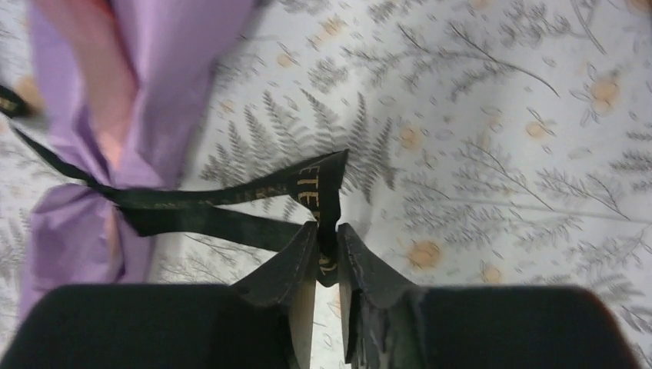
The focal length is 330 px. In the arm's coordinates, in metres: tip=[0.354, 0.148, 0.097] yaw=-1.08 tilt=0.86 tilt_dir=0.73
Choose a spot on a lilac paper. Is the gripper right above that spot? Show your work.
Lilac paper: pixel (177, 32)
Where the gripper would land: (364, 207)
Offset right in the image ~ -0.090 m
Offset up in the image ~ 0.104 m
Image right, in the arm's axes = (cos(yaw), sin(yaw)) = (cos(-1.08), sin(-1.08)) = (0.471, -0.882)
Image up, in the arm's axes = (-sin(yaw), cos(yaw)) = (0.882, 0.471)
Move = offset right * image right + offset up * image up = -0.090 * (0.471, -0.882) + 0.104 * (0.882, 0.471) = (0.049, 0.128) m
New position = tip + move = (0.354, 0.148) + (0.049, 0.128) = (0.403, 0.276) m
Distance to move = sqrt(0.049**2 + 0.128**2) = 0.137 m
Lined up (within 0.02 m)? 0.137 >= 0.02, so no
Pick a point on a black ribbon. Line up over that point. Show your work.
Black ribbon: pixel (159, 211)
Where the gripper would land: (364, 207)
Offset right in the image ~ -0.154 m
Offset up in the image ~ -0.004 m
Image right, in the arm's axes = (cos(yaw), sin(yaw)) = (cos(-1.08), sin(-1.08)) = (0.471, -0.882)
Image up, in the arm's axes = (-sin(yaw), cos(yaw)) = (0.882, 0.471)
Move = offset right * image right + offset up * image up = -0.154 * (0.471, -0.882) + (-0.004) * (0.882, 0.471) = (-0.076, 0.134) m
New position = tip + move = (0.354, 0.148) + (-0.076, 0.134) = (0.278, 0.282) m
Distance to move = sqrt((-0.076)**2 + 0.134**2) = 0.154 m
Lined up already (within 0.02 m)? 0.154 >= 0.02, so no
